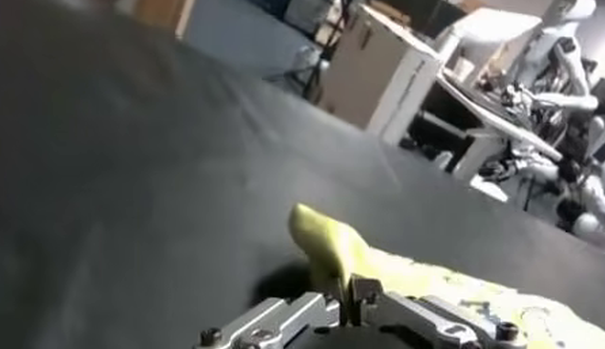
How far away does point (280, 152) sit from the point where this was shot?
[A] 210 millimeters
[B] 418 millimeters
B

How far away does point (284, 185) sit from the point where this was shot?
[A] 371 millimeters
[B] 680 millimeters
A

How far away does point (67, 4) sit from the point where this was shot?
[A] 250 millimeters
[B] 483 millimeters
B

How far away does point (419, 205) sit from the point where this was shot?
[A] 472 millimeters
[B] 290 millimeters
A

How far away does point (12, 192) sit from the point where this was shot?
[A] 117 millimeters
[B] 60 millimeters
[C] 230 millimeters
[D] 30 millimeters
C

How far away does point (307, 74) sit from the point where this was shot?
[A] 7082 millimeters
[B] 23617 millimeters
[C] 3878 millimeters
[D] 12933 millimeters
C

